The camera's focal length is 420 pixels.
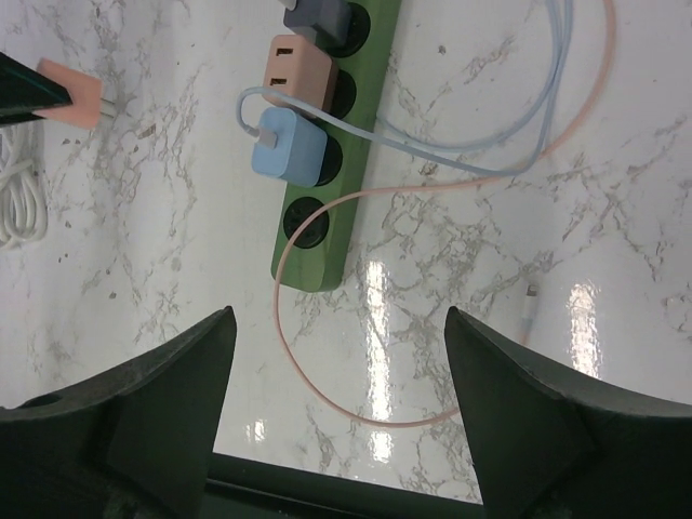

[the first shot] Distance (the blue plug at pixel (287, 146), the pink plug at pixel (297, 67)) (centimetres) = 4.6
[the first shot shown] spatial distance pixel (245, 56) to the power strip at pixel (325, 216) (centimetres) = 17.6
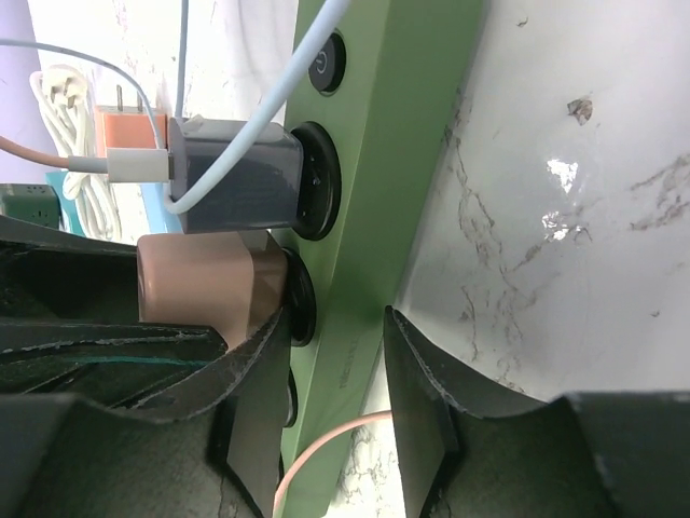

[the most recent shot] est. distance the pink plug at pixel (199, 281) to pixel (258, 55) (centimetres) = 12.1
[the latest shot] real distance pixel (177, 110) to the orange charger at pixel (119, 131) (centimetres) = 4.3
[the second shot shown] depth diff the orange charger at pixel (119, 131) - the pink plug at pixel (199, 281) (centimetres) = 14.5
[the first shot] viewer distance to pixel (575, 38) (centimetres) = 25.8
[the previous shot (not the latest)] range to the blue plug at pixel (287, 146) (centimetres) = 25.5
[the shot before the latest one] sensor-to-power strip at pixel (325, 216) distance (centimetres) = 29.3
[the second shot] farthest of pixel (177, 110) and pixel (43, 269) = pixel (177, 110)
